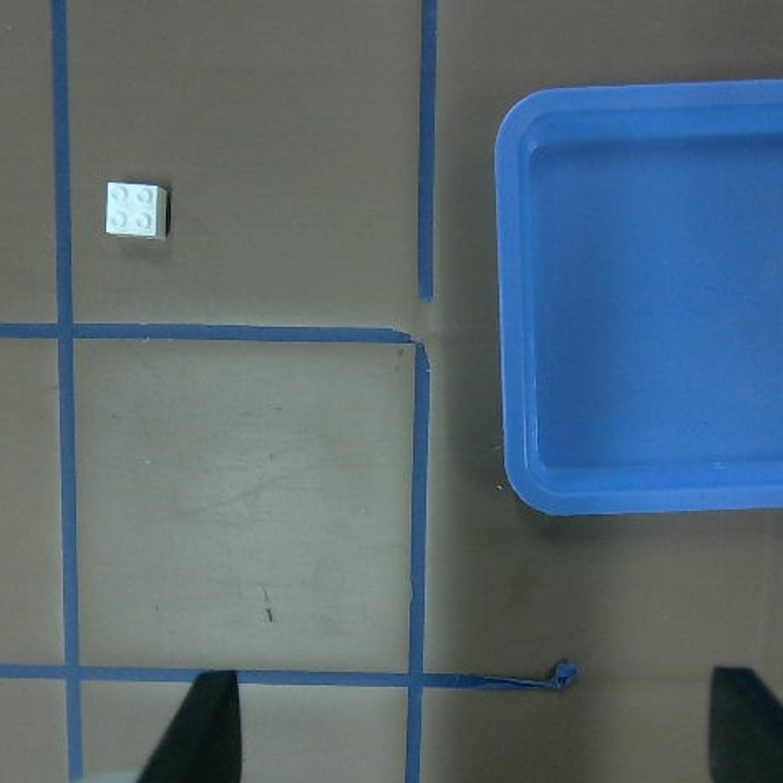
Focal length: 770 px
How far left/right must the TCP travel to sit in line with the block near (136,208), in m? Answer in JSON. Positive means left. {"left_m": 0.195}
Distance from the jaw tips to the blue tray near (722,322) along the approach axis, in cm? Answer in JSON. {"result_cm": 35.9}
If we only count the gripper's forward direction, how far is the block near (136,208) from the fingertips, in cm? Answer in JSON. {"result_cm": 35.1}
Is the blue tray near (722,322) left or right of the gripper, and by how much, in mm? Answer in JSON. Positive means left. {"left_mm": -189}
